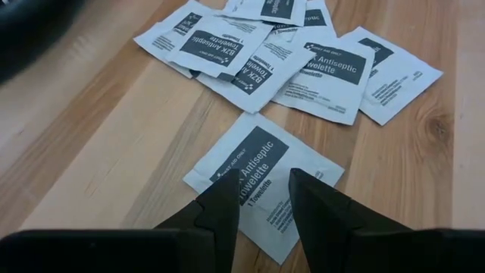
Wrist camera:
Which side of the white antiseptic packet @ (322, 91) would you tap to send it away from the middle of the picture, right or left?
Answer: left
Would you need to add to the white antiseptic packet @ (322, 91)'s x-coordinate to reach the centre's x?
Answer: no
